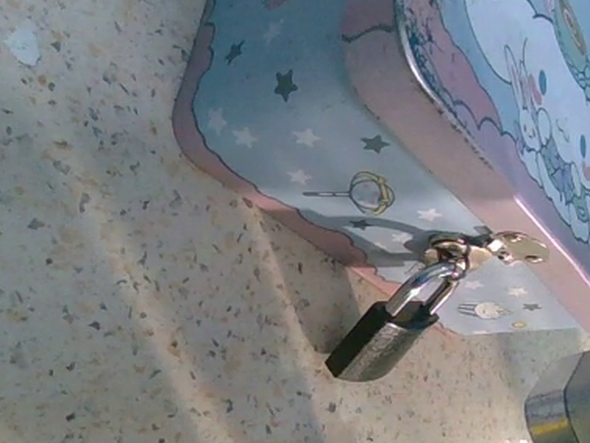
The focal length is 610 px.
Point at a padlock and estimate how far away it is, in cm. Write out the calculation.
Pixel: (394, 323)
Edge pixels: (343, 378), (455, 260)
Span in pixels = √((455 − 343)² + (378 − 260)²) = 163 px
True span ≈ 5.2 cm
Depth = focal length × true span / span in pixels = 610 × 5.2 / 163 = 19.5 cm
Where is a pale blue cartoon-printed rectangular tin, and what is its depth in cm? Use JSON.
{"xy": [403, 78], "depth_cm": 12.0}
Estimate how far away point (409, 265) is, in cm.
20.6
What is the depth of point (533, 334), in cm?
34.4
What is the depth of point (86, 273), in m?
0.142
